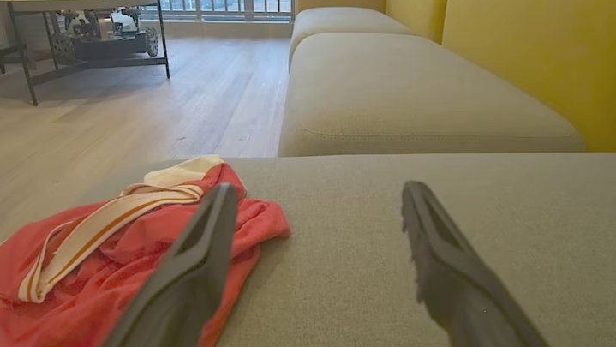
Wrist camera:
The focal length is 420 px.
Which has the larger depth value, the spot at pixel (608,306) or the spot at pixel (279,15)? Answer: spot at pixel (279,15)
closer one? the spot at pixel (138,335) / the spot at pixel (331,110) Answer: spot at pixel (138,335)
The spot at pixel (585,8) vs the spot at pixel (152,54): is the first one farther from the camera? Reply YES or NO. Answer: NO.
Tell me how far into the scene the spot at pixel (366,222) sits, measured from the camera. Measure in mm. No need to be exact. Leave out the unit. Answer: 392
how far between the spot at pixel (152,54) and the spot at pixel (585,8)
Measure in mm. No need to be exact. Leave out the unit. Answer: 2636
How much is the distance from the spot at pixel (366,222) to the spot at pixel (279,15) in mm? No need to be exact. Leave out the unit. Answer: 3929
